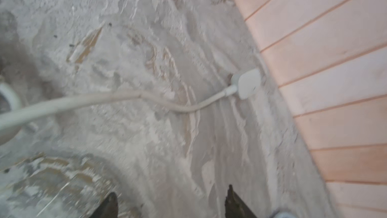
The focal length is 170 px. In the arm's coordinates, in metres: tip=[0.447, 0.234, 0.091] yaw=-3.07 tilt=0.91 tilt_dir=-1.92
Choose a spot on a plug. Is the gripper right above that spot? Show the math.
Plug: at (247, 83)
Spot straight below the gripper: (137, 189)
Error right in the image ≈ 0.150 m
Error up in the image ≈ 0.130 m
Image right, in the arm's axes = (cos(yaw), sin(yaw)) = (cos(-3.07), sin(-3.07)) = (-0.997, -0.072)
Image up, in the arm's axes = (-sin(yaw), cos(yaw)) = (0.072, -0.997)
Move = error right · image right + error up · image up = 0.150 · (-0.997, -0.072) + 0.130 · (0.072, -0.997) = (-0.140, -0.140) m
Goal = tip + move = (0.447, 0.234) + (-0.140, -0.140) = (0.307, 0.094) m
Length of the move = √((-0.140)² + (-0.140)²) = 0.198 m
Lined up (within 0.02 m)? 0.198 ≥ 0.02, so no
